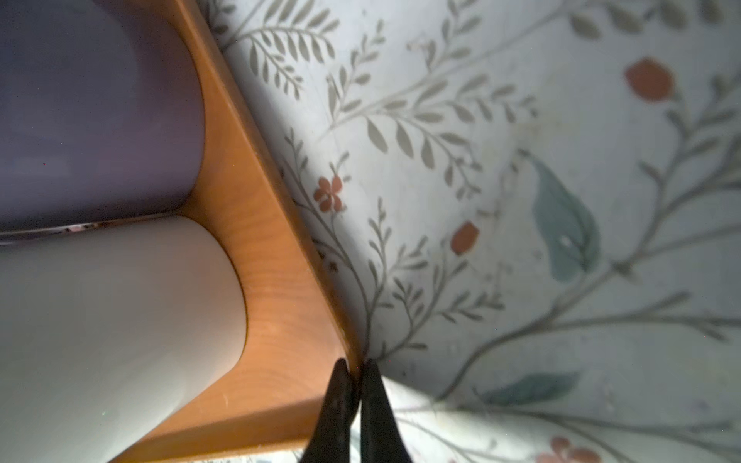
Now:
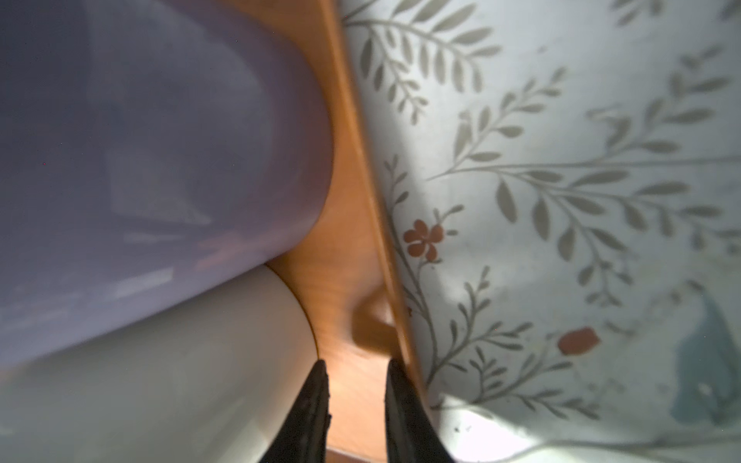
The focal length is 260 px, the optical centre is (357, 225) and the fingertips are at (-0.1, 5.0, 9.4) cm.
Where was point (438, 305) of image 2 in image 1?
[354, 250]
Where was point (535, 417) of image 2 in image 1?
[459, 329]
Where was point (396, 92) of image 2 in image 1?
[279, 78]
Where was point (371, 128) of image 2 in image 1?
[269, 114]
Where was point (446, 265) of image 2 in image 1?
[351, 209]
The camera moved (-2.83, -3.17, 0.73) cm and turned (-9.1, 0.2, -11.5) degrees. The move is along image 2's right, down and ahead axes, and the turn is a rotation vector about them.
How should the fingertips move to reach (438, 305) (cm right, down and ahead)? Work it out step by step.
Same point in image 1: (354, 250)
Lens distortion: small
Corrected for the turn = (354, 250) rotated by (9.1, -0.2, 11.5) degrees = (352, 208)
Disparity in y = 208 - 305 = -97 px
Pixels from centre = 208 - 225 = -17 px
Depth = (focal length · move down - pixels from centre · move ahead) / disparity = (260 · (-3.17) - (-17) · 0.73) / (-97) = (-824.2 - (-12.41)) / (-97) = -811.79 / (-97) = 8.4 cm
Right of the camera ≈ 2.6 cm
Down from the camera ≈ 2.4 cm
Offset = (right, down, depth) - fingertips = (2.6, 2.4, 8.4) - (-0.1, 5.0, 9.4) = (2.7, -2.6, -1.0) cm
Between the fingers? no
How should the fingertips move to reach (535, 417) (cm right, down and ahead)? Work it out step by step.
Same point in image 1: (459, 329)
Lens distortion: small
Corrected for the turn = (459, 329) rotated by (9.1, -0.2, 11.5) degrees = (435, 301)
Disparity in y = 301 - 417 = -116 px
Pixels from centre = 301 - 225 = 76 px
Depth = (focal length · move down - pixels from centre · move ahead) / disparity = (260 · (-3.17) - 76 · 0.73) / (-116) = (-824.2 - 55.48) / (-116) = -879.68 / (-116) = 7.6 cm
Right of the camera ≈ 5.3 cm
Down from the camera ≈ 5.3 cm
Offset = (right, down, depth) - fingertips = (5.3, 5.3, 7.6) - (-0.1, 5.0, 9.4) = (5.4, 0.3, -1.8) cm
Between the fingers? no
